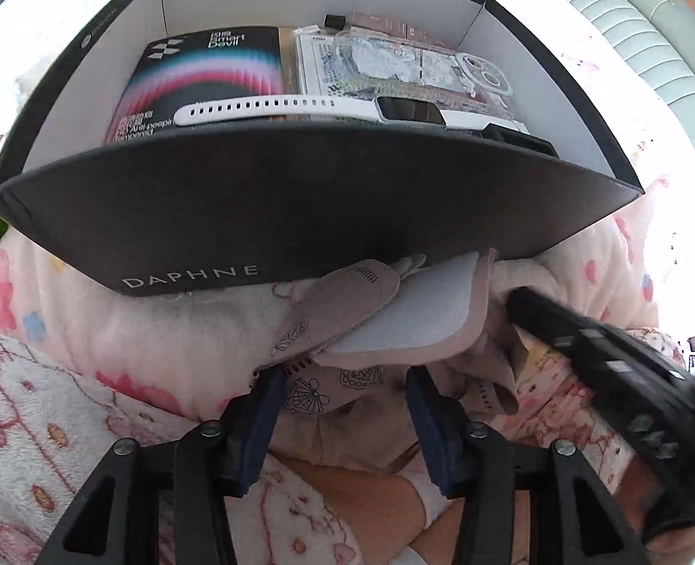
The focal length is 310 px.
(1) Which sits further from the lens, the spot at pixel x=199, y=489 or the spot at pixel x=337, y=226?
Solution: spot at pixel x=337, y=226
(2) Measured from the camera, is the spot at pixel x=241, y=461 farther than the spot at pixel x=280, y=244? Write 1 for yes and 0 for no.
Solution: 0
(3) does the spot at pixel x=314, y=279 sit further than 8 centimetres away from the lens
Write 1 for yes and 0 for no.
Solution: 1
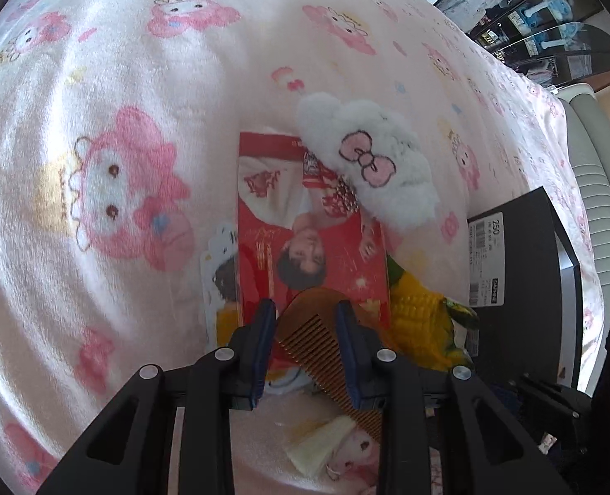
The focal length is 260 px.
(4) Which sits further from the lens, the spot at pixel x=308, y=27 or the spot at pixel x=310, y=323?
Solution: spot at pixel x=308, y=27
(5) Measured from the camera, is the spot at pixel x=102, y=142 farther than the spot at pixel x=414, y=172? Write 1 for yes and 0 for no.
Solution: 0
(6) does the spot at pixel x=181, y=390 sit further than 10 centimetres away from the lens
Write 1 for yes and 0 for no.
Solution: 0
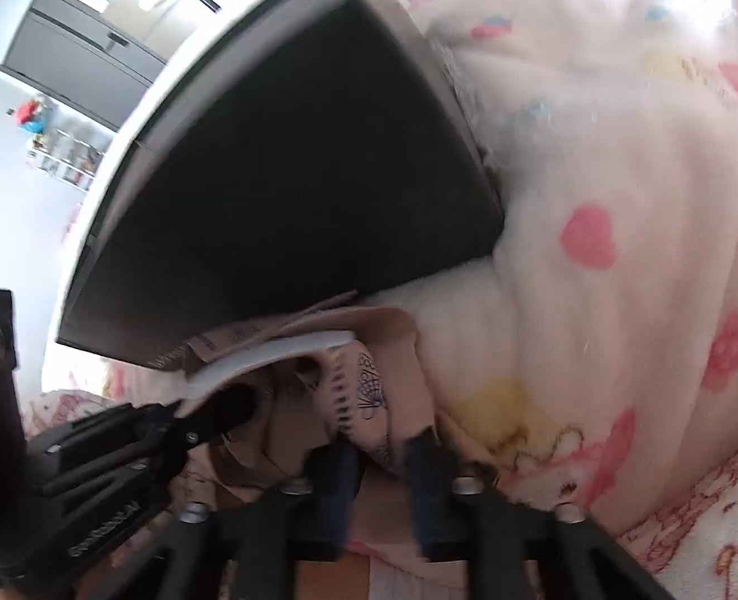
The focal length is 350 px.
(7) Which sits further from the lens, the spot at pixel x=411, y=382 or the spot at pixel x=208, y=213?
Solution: spot at pixel x=411, y=382
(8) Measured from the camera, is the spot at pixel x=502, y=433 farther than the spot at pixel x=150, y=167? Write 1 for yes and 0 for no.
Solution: 1
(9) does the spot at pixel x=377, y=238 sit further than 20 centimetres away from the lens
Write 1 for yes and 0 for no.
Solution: 0
